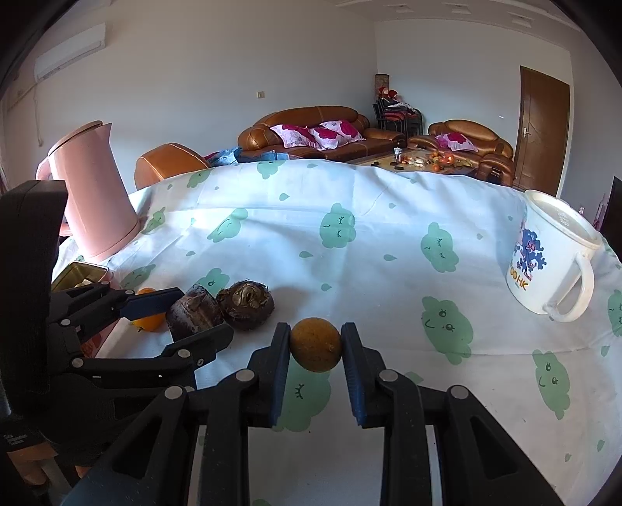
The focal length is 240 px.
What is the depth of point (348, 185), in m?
0.287
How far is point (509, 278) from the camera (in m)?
0.187
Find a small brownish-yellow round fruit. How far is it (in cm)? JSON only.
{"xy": [315, 344], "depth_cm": 10.3}
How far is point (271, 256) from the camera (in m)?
0.248
